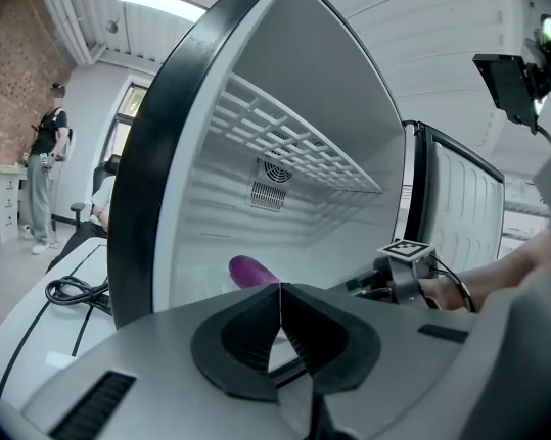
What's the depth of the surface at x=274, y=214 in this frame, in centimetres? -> 35.8 cm
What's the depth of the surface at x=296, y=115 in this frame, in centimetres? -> 13.2 cm
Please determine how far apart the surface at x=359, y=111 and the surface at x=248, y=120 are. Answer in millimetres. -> 252 mm
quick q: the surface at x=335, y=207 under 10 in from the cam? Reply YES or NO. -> NO
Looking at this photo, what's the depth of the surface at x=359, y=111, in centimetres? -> 25.3 cm
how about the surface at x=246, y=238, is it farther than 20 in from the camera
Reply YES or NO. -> NO
